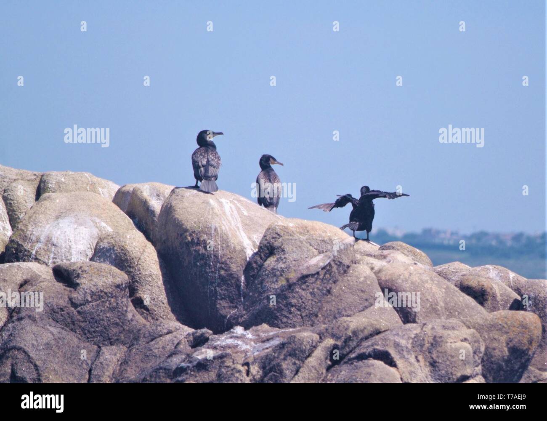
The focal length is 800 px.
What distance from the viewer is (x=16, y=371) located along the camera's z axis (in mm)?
12055

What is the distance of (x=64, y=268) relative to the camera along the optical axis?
13.9m

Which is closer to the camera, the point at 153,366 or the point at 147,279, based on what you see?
the point at 153,366

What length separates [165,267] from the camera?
15102 millimetres

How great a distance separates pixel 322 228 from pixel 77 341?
477cm

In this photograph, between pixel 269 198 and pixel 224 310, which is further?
pixel 269 198

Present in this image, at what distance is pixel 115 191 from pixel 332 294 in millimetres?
7285

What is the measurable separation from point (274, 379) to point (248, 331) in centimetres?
160

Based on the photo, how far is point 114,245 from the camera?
14.9m

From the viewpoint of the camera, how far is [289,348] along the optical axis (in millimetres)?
11336

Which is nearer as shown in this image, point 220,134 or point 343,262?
point 343,262

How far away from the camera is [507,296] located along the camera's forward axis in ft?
49.0

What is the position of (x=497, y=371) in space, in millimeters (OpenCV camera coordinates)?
(3457, 2477, 12320)

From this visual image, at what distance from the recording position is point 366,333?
1166 cm

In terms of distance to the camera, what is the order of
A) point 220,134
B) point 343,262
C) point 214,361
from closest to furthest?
point 214,361
point 343,262
point 220,134

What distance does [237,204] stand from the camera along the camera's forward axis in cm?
1605

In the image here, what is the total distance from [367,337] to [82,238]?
6340mm

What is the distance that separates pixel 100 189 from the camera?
1838 cm

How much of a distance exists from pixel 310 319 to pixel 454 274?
402 cm

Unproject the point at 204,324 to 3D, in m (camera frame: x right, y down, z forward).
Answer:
(-1.27, 2.10, 14.65)

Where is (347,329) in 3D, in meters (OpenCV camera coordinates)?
(1.08, 1.72, 11.62)

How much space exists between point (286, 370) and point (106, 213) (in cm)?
652

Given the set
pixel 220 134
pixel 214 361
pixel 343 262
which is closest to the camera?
pixel 214 361
